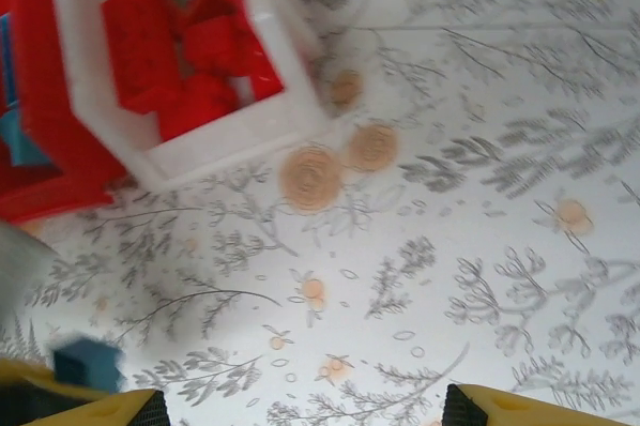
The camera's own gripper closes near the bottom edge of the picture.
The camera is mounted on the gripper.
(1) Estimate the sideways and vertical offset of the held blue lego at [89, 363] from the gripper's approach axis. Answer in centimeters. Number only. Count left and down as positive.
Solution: +10.7, +6.9
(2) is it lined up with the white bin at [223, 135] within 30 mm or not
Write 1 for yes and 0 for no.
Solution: 0
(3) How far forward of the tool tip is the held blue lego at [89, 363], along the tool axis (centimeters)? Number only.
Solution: 9.5
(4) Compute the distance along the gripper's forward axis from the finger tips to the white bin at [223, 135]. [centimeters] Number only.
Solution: 16.3
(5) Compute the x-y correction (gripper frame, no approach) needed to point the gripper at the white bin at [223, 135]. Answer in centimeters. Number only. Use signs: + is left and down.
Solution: +4.2, -3.1
